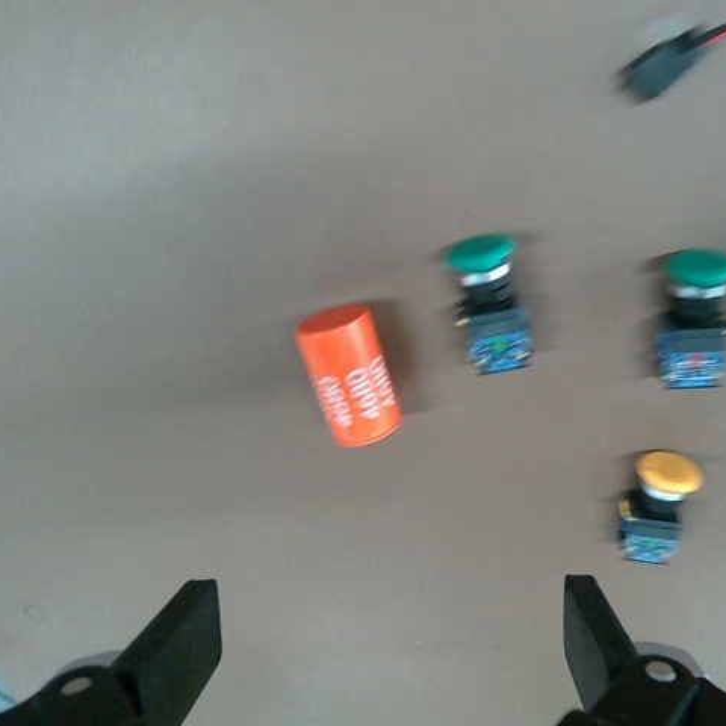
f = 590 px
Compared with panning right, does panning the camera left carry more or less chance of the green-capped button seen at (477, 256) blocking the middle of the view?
Less.
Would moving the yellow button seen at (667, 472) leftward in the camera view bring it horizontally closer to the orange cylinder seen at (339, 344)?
Yes.
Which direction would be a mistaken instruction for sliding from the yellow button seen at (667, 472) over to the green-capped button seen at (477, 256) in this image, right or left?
Right.
